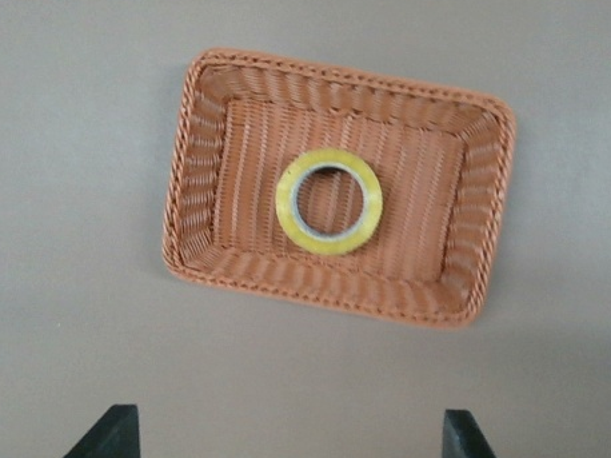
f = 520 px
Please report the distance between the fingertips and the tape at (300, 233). It measures 0.410 m.
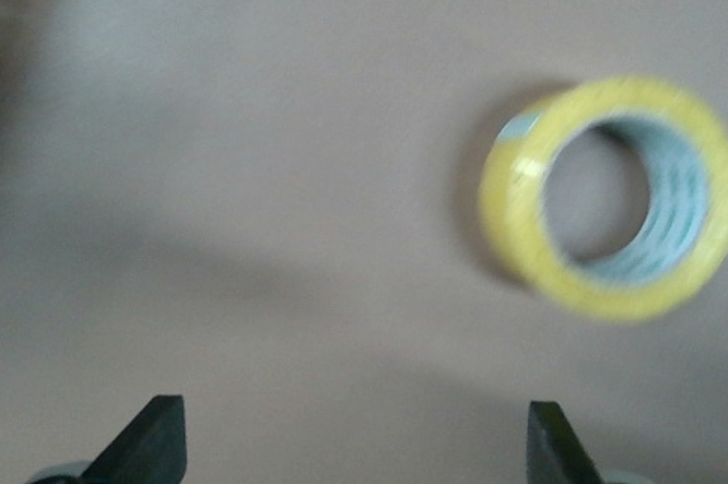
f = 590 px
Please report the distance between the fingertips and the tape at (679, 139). It measures 0.202 m.
